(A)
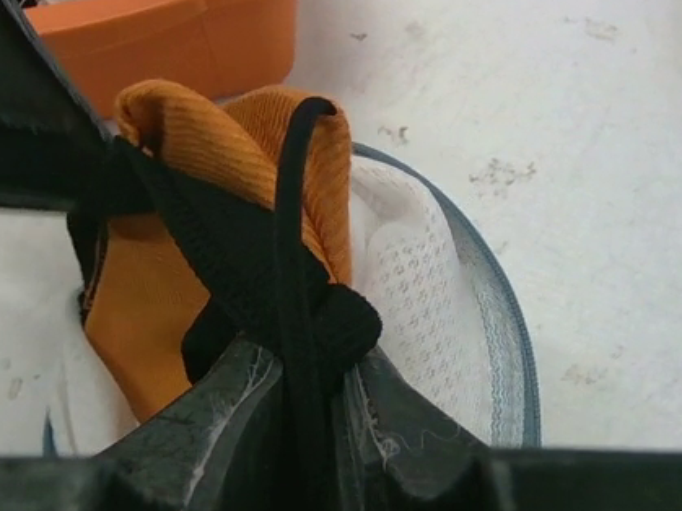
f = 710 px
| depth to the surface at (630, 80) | 441 mm |
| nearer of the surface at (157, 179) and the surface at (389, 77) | The surface at (157, 179) |
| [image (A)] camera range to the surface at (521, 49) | 464 mm |
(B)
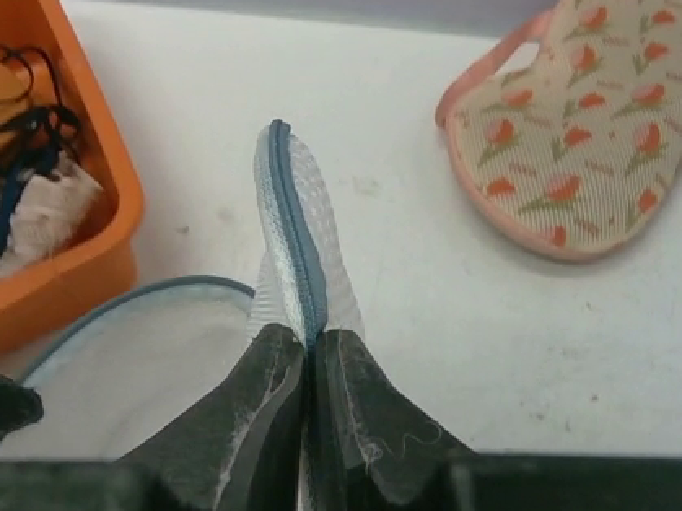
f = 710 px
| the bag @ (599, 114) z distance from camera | 568 mm |
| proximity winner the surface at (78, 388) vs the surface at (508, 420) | The surface at (78, 388) |
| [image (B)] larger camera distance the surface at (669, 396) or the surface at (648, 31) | The surface at (648, 31) |
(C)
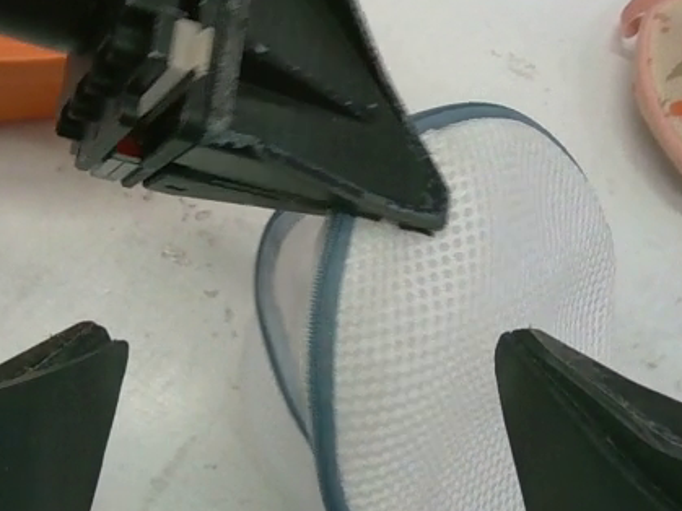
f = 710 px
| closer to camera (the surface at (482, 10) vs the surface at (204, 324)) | The surface at (204, 324) |
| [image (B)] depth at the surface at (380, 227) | 586 mm |
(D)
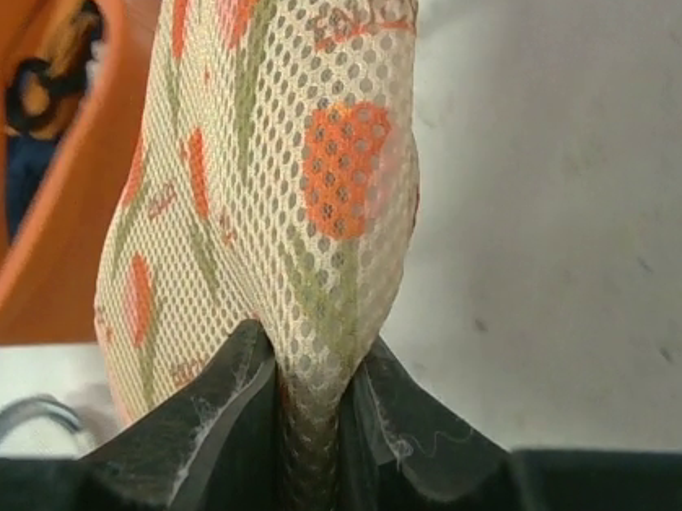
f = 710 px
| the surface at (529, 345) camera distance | 277 mm |
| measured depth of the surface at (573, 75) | 289 mm |
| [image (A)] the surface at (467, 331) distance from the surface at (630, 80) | 348 mm |
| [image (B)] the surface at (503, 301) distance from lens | 541 mm |
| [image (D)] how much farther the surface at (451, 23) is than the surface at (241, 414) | 256 mm |
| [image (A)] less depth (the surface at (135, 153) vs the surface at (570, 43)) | The surface at (135, 153) |
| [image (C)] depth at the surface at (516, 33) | 551 mm |
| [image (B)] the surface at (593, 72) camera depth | 598 mm |
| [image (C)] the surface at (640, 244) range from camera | 476 mm |
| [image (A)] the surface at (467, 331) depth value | 154 mm |
